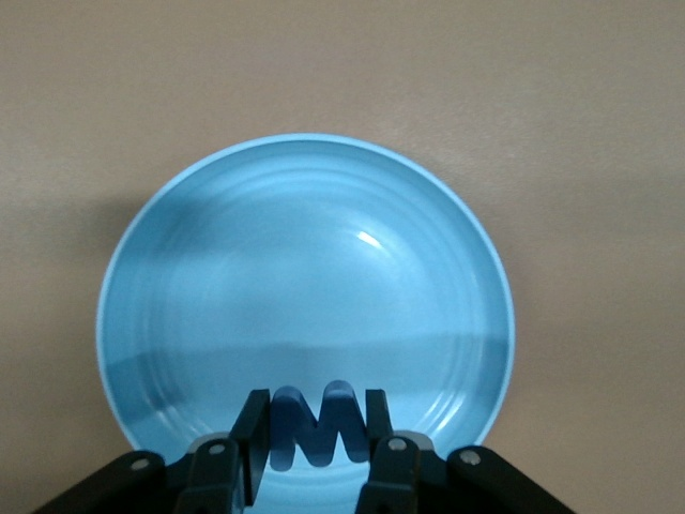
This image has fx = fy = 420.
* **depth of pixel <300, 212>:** 0.209 m.
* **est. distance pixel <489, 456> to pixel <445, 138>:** 0.155 m.
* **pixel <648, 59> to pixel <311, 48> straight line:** 0.171 m.
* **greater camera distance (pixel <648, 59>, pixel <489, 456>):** Pixel <648, 59>.
